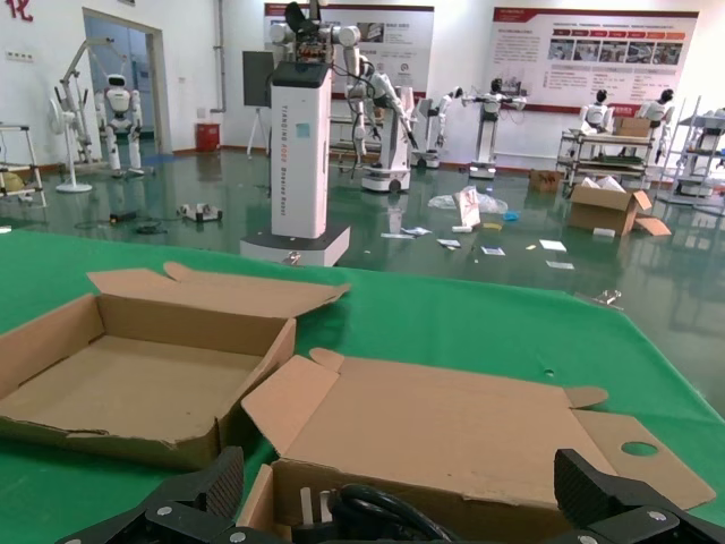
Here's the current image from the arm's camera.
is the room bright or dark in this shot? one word Bright
The lid near (453, 419) and the spot at (457, 39): distance? 7.35 meters
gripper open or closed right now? Open, fingers wide apart
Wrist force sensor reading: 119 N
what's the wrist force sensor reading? The wrist force sensor reads 119 N.
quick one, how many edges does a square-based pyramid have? Eight edges
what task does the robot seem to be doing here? It seems to be packing or unpacking items using cardboard boxes on a table.
Estimate depth: the spot at (457, 39). 6.61 meters
